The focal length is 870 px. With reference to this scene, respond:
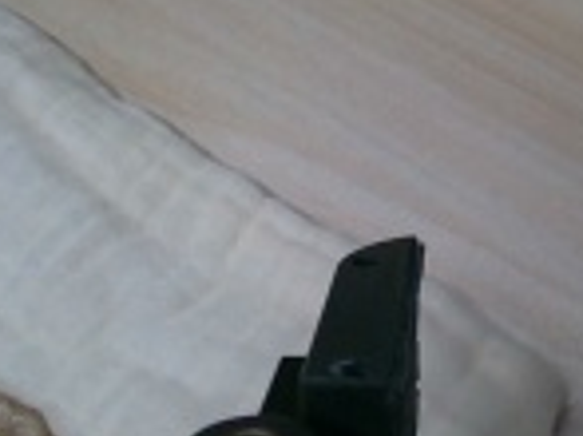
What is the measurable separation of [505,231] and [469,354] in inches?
0.91

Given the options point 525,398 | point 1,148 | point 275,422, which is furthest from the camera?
point 1,148

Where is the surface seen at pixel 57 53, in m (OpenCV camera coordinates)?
(-0.047, -0.034, 0.188)

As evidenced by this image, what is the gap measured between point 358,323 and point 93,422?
7.6cm

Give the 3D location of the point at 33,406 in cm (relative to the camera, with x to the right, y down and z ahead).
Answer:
(-4.1, 3.1, 14.7)

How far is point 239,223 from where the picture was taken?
0.156 meters

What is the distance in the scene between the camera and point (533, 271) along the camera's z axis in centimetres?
13.7

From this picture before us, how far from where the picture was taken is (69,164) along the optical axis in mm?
172

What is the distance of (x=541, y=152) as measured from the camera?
148mm

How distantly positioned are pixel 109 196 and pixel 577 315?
0.087 metres

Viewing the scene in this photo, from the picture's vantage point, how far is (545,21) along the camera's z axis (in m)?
0.164

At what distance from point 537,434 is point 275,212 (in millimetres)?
60

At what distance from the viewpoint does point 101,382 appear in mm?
146

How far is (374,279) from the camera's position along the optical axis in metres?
0.088

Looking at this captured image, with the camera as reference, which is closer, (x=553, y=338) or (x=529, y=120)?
(x=553, y=338)

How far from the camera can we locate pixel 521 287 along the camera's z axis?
13.6cm

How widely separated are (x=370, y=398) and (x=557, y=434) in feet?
0.212

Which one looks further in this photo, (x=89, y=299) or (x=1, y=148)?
(x=1, y=148)

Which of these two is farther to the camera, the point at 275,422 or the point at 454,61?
the point at 454,61

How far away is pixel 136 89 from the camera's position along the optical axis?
0.178 m

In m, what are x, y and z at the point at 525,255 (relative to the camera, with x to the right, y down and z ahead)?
(0.039, 0.006, 0.139)

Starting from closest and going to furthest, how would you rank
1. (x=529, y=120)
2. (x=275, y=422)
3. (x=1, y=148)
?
(x=275, y=422) → (x=529, y=120) → (x=1, y=148)
